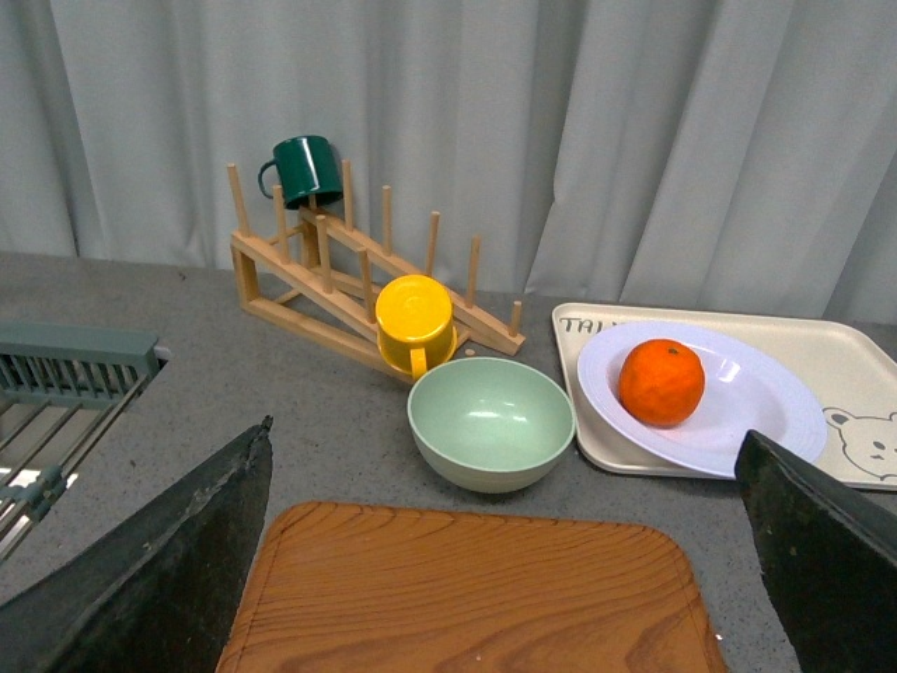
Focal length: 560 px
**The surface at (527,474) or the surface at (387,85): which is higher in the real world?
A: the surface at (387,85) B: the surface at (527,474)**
A

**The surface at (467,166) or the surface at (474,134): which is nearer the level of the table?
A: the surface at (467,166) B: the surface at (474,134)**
A

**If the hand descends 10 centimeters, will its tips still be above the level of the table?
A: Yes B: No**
A

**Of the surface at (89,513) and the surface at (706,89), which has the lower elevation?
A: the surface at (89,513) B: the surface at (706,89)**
A

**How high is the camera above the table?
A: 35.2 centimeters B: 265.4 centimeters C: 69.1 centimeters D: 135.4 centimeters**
A

